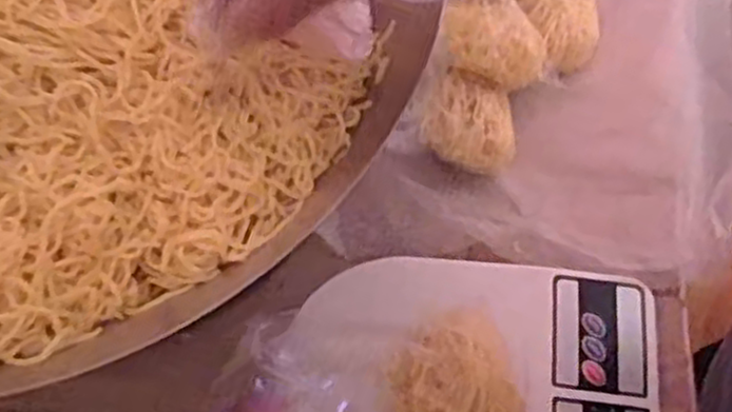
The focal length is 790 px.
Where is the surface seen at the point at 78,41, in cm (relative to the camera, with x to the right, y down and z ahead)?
(-12.1, -6.9, 33.1)

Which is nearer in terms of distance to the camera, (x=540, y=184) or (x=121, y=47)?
(x=121, y=47)

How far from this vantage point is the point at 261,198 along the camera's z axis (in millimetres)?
341

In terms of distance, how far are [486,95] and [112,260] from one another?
0.940 ft

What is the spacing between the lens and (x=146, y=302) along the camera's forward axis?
33.4 cm

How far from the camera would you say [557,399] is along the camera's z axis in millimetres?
448

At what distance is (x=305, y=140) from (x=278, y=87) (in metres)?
0.03

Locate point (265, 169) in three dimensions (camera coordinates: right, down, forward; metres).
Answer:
(-0.044, -0.016, 0.346)

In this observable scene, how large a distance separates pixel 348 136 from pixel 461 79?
0.19 meters

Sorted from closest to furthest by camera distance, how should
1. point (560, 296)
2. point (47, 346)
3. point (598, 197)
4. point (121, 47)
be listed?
point (47, 346)
point (121, 47)
point (560, 296)
point (598, 197)

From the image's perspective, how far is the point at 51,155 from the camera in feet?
1.06

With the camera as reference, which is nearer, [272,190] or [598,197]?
[272,190]

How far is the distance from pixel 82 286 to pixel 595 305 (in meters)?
0.30

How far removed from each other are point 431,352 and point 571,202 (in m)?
0.17

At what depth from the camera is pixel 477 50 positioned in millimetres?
507

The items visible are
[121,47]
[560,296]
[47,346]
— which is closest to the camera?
[47,346]

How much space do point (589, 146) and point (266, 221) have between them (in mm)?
282

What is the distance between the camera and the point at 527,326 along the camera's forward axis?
0.47 m

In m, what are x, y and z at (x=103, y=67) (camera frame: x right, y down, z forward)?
(-0.112, -0.059, 0.337)

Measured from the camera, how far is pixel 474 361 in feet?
1.34

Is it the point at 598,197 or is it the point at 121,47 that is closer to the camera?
the point at 121,47

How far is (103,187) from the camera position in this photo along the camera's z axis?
32.7cm

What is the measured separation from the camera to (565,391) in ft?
1.48
